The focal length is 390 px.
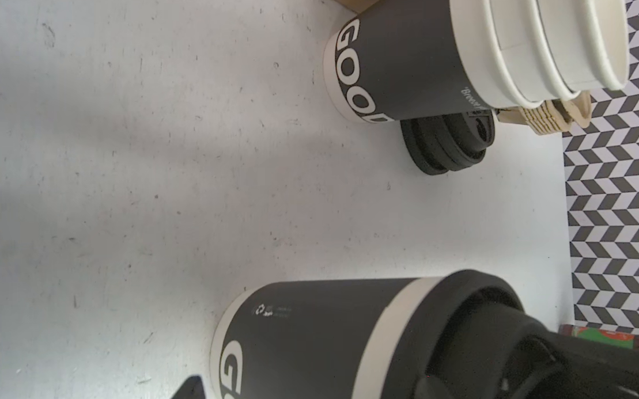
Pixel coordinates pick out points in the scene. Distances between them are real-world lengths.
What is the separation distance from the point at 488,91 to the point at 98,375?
20.5 centimetres

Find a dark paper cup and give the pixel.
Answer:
(306, 367)

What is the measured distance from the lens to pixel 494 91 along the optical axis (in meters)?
0.187

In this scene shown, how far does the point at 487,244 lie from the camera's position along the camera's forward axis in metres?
0.431

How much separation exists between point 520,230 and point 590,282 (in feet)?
0.961

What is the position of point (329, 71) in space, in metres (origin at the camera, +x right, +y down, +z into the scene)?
(0.007, -0.079, 0.252)

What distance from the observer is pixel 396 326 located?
4.62 inches

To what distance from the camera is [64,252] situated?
14.2cm

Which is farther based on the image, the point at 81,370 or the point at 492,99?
the point at 492,99

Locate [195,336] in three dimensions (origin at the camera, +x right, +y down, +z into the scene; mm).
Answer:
(-58, 59, 180)

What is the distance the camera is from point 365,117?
25.8 cm

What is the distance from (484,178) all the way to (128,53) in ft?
1.277

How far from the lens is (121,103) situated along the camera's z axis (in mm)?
159

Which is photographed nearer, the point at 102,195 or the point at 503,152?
the point at 102,195

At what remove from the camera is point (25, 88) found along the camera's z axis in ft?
0.437

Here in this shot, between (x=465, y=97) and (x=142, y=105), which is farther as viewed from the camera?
(x=465, y=97)

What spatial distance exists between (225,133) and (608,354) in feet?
0.561

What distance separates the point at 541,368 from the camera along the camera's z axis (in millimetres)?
128
